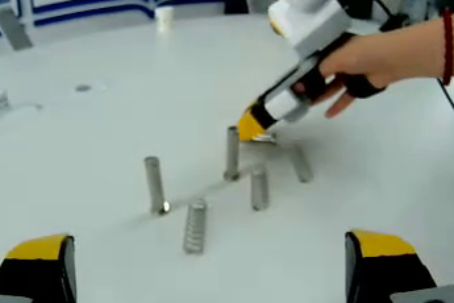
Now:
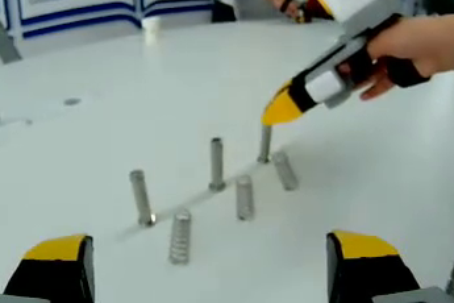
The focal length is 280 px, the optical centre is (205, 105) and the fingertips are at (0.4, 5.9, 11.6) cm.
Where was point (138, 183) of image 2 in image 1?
[153, 170]
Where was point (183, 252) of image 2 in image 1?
[198, 241]
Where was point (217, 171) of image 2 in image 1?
[233, 160]
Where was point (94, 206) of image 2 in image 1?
[101, 196]
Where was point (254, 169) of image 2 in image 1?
[269, 160]
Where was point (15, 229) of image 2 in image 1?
[20, 217]
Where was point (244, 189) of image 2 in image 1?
[258, 179]
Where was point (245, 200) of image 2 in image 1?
[259, 191]
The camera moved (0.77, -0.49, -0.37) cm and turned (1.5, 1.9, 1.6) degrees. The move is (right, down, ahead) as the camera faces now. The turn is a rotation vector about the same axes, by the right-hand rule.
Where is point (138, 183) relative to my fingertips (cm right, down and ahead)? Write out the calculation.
Match in image 1: (153, 170)
Lens distortion: small
With the camera's turn undone = (153, 170) rotated by (-1.5, -1.9, -1.6) degrees = (145, 180)
Shift in x = 145 - 138 = 7 px, too small to triangulate
Estimated depth ≈ 21.6 cm
Right of the camera ≈ -5.4 cm
Down from the camera ≈ 6.3 cm
Offset = (right, down, depth) - fingertips = (-5.4, 6.3, 21.6) - (0.4, 5.9, 11.6) = (-5.8, 0.4, 10.0) cm
Between the fingers? no
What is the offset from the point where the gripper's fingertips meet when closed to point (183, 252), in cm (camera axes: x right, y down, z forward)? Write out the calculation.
Match in image 1: (198, 241)
Lens distortion: large, but it mostly cancels out here
With the camera's turn undone = (198, 241) rotated by (-1.5, -1.9, -1.6) degrees = (193, 251)
Shift in x = 193 - 183 = 10 px
Pixels from centre = 193 - 205 = -12 px
Depth = (focal length × move right - pixels from centre × move ahead) / shift = (280 × 0.77 - (-12) × (-0.37)) / 10 = (215.6 - 4.44) / 10 = 211.16 / 10 = 21.1 cm
Right of the camera ≈ -1.8 cm
Down from the camera ≈ 12.2 cm
Offset = (right, down, depth) - fingertips = (-1.8, 12.2, 21.1) - (0.4, 5.9, 11.6) = (-2.2, 6.3, 9.5) cm
Between the fingers? no
